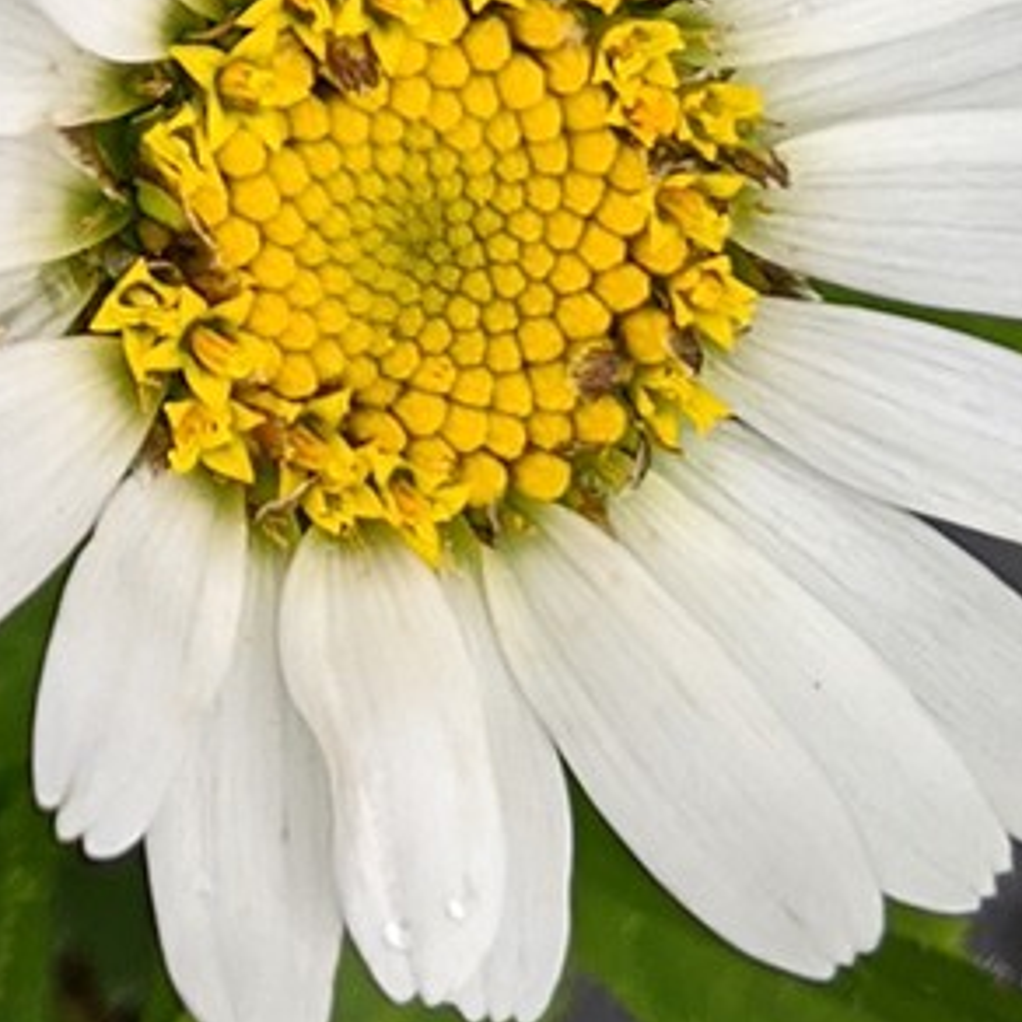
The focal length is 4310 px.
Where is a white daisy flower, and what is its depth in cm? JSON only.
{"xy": [558, 229], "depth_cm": 17.5}
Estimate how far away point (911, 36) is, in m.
0.175
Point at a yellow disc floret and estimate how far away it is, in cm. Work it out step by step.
Position in the image: (435, 236)
Opposite edges: (148, 397), (722, 75)
Span in pixels = √((722 − 148)² + (397 − 75)²) = 658 px
Physical span ≈ 2.6 cm
Depth = focal length × physical span / span in pixels = 4310 × 2.6 / 658 = 17.0 cm
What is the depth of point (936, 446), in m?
0.179
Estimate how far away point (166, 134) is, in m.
0.167
